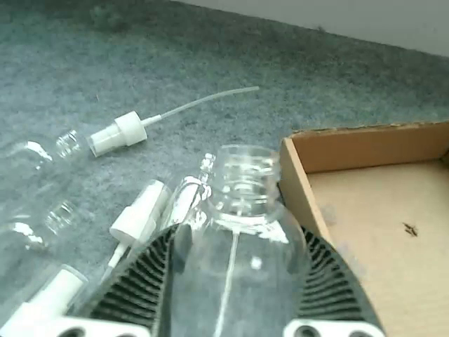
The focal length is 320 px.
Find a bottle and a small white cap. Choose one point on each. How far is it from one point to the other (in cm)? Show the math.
Bottle: pixel (240, 261), depth: about 8.8 cm
Small white cap: pixel (127, 131), depth: about 23.8 cm
Offset in the image plane: about 9.7 cm
Depth offset = 23.8 - 8.8 = 15.0 cm
Straight-line distance = sqrt(offset in the image plane^2 + depth offset^2) = sqrt(9.7^2 + 15.0^2) = 17.9 cm
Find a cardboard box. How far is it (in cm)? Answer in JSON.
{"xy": [368, 187], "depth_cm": 24.1}
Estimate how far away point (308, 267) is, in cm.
9.8
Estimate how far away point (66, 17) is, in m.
0.37
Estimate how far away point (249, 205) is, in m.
0.09
